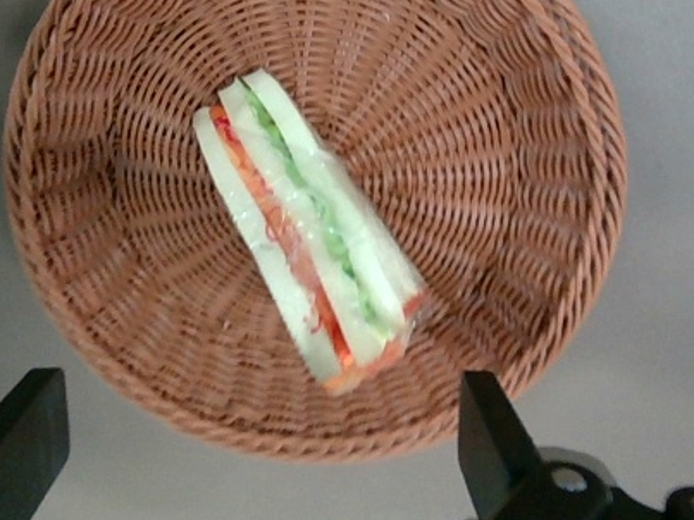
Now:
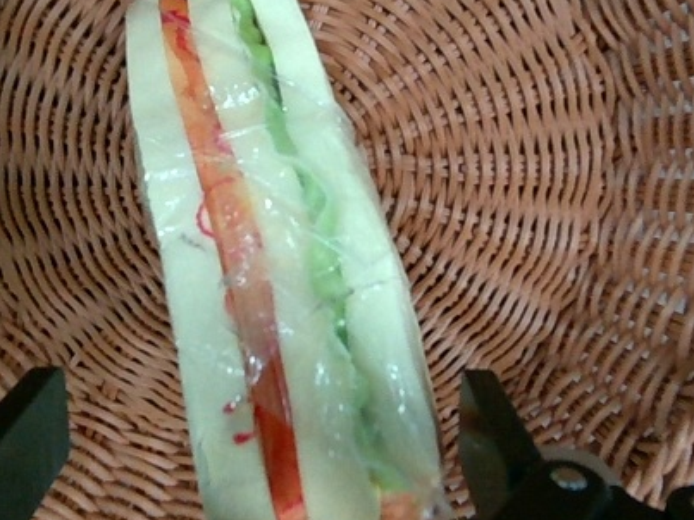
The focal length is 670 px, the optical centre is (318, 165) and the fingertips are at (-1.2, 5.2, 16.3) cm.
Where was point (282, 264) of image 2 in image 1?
[312, 245]
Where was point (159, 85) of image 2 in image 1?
[224, 165]
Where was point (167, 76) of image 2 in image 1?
[227, 159]
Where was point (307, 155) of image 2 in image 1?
[312, 185]
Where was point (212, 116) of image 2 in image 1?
[258, 176]
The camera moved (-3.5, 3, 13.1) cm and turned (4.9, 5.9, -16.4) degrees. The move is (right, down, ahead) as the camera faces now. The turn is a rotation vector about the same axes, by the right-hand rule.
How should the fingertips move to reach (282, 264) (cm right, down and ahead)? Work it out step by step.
Same point in image 1: (312, 245)
Lens distortion: small
With the camera's turn undone = (312, 245) rotated by (-4.9, -5.9, 16.4) degrees = (212, 289)
Shift in x = 212 − 282 = -70 px
Pixels from centre = 212 − 318 = -106 px
Depth = (focal length × move right − pixels from centre × move ahead) / shift = (670 × (-3.5) − (-106) × 13.1) / (-70) = (-2345 − (-1388.6)) / (-70) = -956.4 / (-70) = 13.7 cm
Right of the camera = (x − centre x) × depth / focal length = (282 − 318) × 13.7 / 670 = -0.7 cm
Down from the camera = (y − centre y) × depth / focal length = (264 − 165) × 13.7 / 670 = 2.0 cm
From the fingertips = (right, down, depth) − fingertips = (-0.7, 2.0, 13.7) − (-1.2, 5.2, 16.3) = (0.5, -3.2, -2.6) cm
Would the fingertips close on that exact spot? no
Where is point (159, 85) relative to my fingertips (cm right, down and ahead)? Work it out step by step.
Same point in image 1: (224, 165)
Lens distortion: small
With the camera's turn undone = (224, 165) rotated by (-4.9, -5.9, 16.4) degrees = (149, 185)
Shift in y = 185 − 85 = 100 px
Pixels from centre = 185 − 165 = 20 px
Depth = (focal length × move down − pixels from centre × move ahead) / shift = (670 × 3 − 20 × 13.1) / 100 = (2010 − 262) / 100 = 1748 / 100 = 17.5 cm
Right of the camera = (x − centre x) × depth / focal length = (159 − 318) × 17.5 / 670 = -4.2 cm
Down from the camera = (y − centre y) × depth / focal length = (85 − 165) × 17.5 / 670 = -2.1 cm
From the fingertips = (right, down, depth) − fingertips = (-4.2, -2.1, 17.5) − (-1.2, 5.2, 16.3) = (-3.0, -7.3, 1.2) cm
Would the fingertips close on that exact spot? no
